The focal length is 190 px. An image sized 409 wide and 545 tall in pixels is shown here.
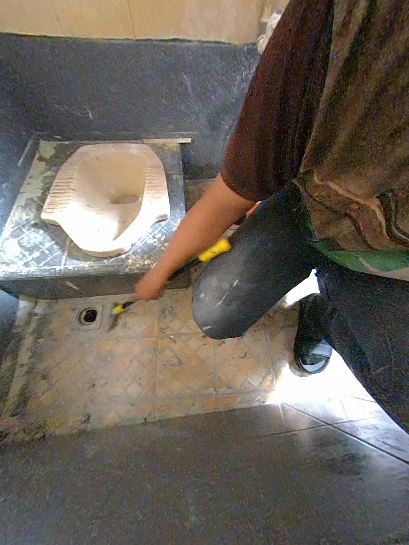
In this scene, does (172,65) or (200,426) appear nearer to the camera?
(200,426)

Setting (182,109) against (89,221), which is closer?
(89,221)

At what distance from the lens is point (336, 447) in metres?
0.31

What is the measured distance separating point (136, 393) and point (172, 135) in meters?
1.02

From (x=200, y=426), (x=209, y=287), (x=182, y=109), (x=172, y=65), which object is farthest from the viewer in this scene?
(x=182, y=109)

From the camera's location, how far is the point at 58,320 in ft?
2.24

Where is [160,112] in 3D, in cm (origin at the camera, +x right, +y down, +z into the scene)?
(-17.4, -63.4, 73.5)

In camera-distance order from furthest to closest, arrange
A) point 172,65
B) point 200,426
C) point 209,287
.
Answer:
point 172,65, point 200,426, point 209,287

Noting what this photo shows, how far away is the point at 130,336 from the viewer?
67.9cm

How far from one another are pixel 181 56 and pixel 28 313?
1003mm

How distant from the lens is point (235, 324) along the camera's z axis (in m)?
0.44

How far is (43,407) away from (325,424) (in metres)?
0.79

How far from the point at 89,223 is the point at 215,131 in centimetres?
63.4

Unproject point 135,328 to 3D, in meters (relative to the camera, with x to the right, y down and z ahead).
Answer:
(-0.259, 0.207, 0.691)

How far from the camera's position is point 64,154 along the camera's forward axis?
786mm

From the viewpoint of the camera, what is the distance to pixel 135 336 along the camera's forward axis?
680 millimetres

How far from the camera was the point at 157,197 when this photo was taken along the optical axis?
633 millimetres

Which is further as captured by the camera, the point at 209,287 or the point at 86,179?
the point at 86,179

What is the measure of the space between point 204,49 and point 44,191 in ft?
2.38

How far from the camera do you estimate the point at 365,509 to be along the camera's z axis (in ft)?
0.65

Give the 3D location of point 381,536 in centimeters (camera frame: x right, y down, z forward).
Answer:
(15.9, 23.6, 16.6)

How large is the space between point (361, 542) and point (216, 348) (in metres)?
0.52

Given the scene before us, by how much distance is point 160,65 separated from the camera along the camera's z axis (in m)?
0.61
